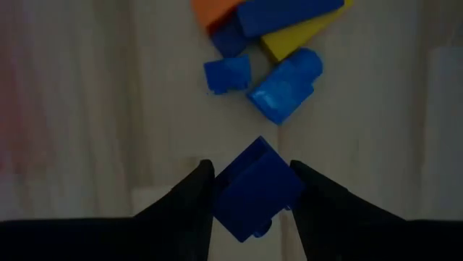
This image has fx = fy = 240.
Rebuilding this photo as paper cutout layers, should the yellow block located at (x=282, y=42) be placed in front of the blue block located at (x=259, y=187)? Return JSON. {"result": "no"}
A list sorted from nearest to farthest from the camera puts the blue block located at (x=259, y=187) before the yellow block located at (x=282, y=42). Is that order wrong or correct? Return JSON. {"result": "correct"}
If a scanner read this picture from top to bottom, which of the yellow block located at (x=282, y=42) or the blue block located at (x=259, y=187) would get scanned first? Return JSON. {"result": "the yellow block"}
